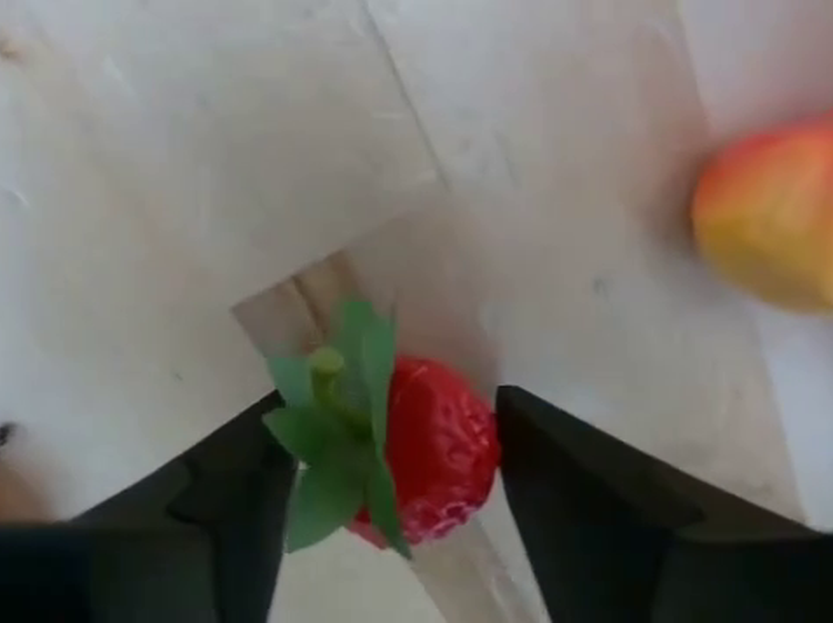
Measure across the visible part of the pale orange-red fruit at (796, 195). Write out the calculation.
Physical span ~ 2.7 cm
Edge pixels: (796, 124), (796, 309)
Span in pixels = 309 - 124 = 185 px
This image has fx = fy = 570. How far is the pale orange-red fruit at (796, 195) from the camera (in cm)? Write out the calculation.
Distance from the camera = focal length * physical span / span in pixels = 570 * 2.7 / 185 = 8.3 cm
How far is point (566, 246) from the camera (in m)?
0.097
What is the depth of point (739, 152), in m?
0.086
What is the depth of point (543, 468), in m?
0.084
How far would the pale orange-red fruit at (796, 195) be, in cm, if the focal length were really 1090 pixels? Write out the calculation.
Distance from the camera = focal length * physical span / span in pixels = 1090 * 2.7 / 185 = 15.9 cm
